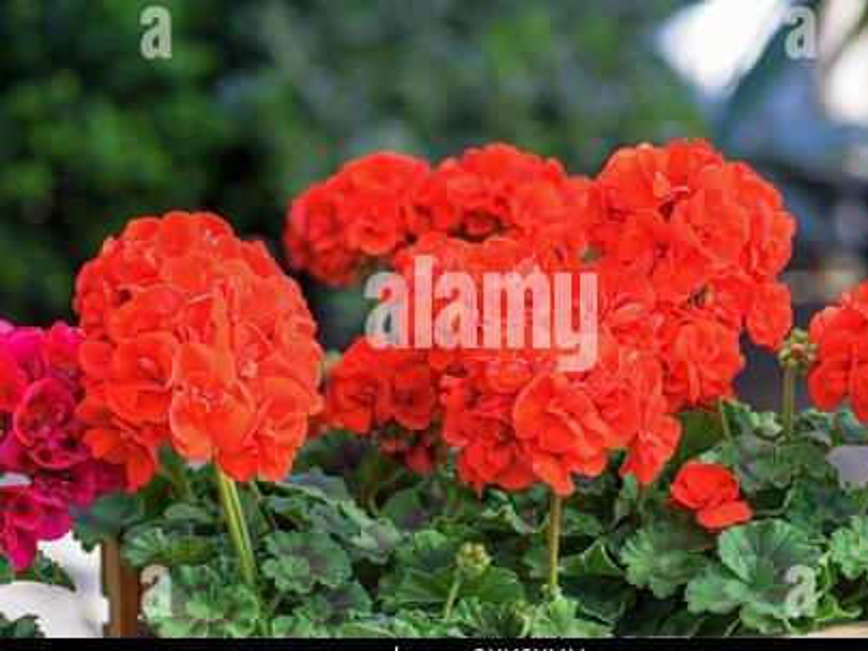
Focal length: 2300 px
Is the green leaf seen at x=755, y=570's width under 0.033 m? No
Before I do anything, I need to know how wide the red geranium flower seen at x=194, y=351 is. Somewhere near 0.101 m.
